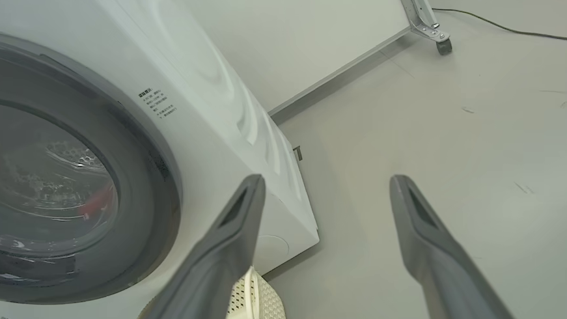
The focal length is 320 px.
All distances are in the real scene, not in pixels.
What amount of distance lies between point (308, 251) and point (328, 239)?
0.163ft

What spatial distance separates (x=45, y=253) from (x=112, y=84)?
1.120ft

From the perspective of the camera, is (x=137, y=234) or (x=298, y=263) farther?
(x=298, y=263)

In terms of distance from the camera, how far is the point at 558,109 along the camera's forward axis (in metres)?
0.584

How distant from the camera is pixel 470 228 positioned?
0.525 meters

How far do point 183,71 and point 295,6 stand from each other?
1.934 ft

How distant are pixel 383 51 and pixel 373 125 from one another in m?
0.431

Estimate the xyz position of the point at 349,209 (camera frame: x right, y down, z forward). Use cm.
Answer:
(14.8, 11.1, 71.1)

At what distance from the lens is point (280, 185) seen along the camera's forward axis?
61.9cm

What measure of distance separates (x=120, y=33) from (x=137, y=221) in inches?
10.76

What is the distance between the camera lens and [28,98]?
1.385 ft

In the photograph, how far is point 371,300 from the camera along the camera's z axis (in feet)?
1.761

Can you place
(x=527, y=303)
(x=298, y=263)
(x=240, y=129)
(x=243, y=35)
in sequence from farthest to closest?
1. (x=243, y=35)
2. (x=298, y=263)
3. (x=240, y=129)
4. (x=527, y=303)

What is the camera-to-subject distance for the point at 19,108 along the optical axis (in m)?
0.431

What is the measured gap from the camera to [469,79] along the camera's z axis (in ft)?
2.606

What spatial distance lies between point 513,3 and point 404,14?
332 millimetres

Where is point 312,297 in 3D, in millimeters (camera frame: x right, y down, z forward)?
(55, 260, 605)

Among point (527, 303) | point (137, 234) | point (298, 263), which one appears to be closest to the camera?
point (527, 303)

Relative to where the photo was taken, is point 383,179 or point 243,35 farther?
point 243,35

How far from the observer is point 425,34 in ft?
3.153

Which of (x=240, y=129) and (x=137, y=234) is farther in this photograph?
(x=240, y=129)

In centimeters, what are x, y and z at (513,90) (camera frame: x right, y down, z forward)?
(52.6, -15.7, 68.1)

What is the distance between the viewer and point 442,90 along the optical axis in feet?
2.691
